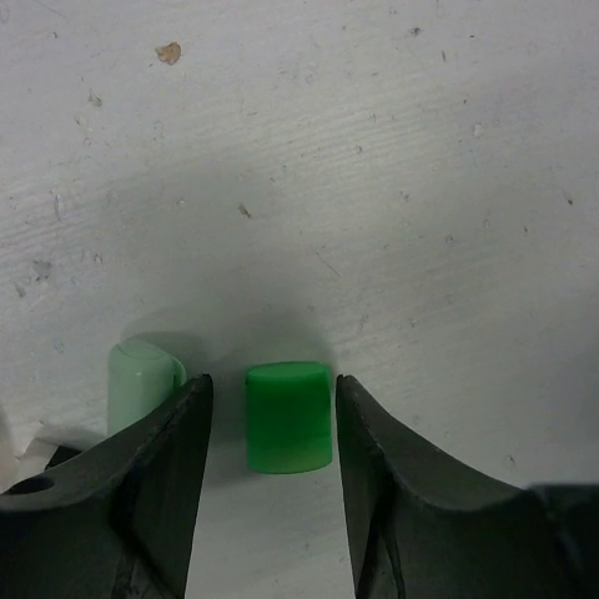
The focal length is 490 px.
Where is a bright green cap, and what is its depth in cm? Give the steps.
Pixel: (290, 439)
Endpoints: (288, 362), (288, 472)
Span in the image = 472 − 362 = 110 px
True span ≈ 3.3 cm
Depth = focal length × true span ÷ span in the image = 490 × 3.3 ÷ 110 = 14.7 cm
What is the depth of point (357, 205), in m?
0.15
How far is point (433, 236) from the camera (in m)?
0.15
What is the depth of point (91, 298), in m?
0.14
